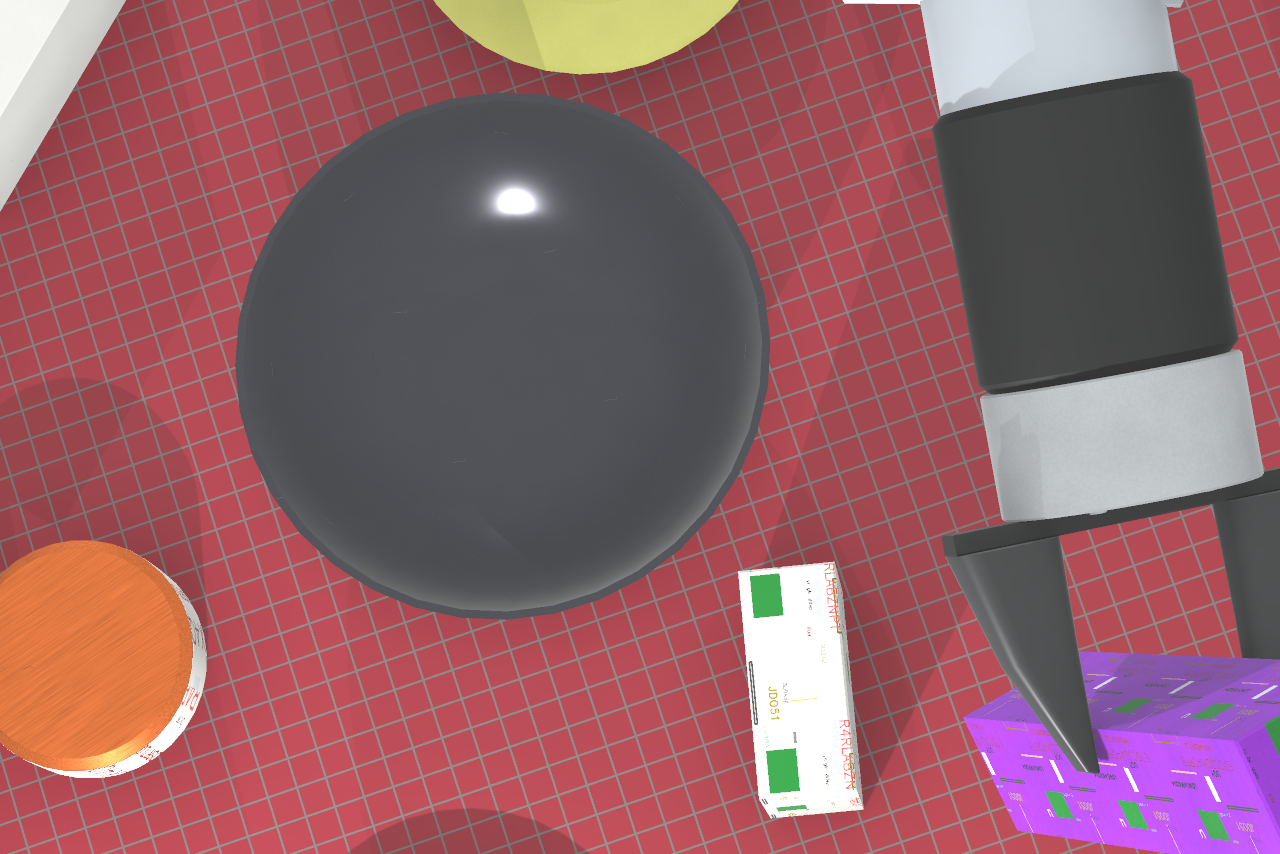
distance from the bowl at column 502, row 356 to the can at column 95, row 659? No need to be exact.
0.2 meters
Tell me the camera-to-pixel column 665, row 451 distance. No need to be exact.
1.5 meters
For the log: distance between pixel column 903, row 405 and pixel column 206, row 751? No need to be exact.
0.3 meters
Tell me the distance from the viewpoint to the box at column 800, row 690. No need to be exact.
1.4 meters
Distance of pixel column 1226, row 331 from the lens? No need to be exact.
1.1 meters
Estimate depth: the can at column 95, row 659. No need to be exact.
1.4 meters
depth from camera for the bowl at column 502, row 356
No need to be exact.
1.5 meters
